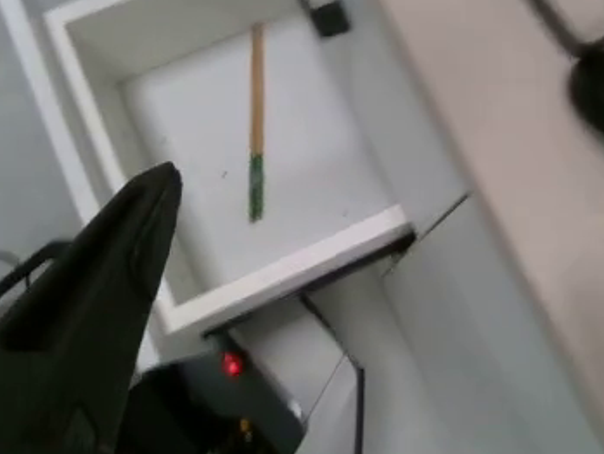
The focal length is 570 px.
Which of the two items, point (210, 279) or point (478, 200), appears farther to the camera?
point (210, 279)

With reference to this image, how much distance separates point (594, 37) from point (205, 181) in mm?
498

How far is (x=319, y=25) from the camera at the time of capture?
14.42 inches

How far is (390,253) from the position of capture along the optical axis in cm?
61.7

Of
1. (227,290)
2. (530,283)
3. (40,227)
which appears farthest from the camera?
(40,227)

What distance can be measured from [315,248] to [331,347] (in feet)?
0.94

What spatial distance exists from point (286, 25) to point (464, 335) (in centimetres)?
42.8

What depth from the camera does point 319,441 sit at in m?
0.72

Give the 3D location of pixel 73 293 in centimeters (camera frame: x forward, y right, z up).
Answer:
(8.9, -3.4, -1.0)

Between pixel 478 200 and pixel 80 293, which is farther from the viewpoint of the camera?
pixel 478 200

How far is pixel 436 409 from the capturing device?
2.972 ft

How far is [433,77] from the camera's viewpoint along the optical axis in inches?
8.70

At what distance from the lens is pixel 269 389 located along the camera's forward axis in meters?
0.74

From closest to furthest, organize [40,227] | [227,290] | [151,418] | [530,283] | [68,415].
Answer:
[68,415] < [530,283] < [227,290] < [151,418] < [40,227]

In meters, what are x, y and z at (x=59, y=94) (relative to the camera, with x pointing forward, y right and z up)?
(0.518, -0.217, 0.120)

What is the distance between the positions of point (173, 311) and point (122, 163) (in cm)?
15.4

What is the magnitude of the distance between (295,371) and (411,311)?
17.6 centimetres

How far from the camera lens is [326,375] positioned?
2.422 feet

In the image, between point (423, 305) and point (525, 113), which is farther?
point (423, 305)

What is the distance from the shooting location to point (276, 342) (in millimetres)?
751

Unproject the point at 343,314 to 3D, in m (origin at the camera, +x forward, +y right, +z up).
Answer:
(0.942, 0.072, -0.147)

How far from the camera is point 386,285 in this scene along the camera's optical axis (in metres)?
0.85

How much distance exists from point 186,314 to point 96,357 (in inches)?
16.38
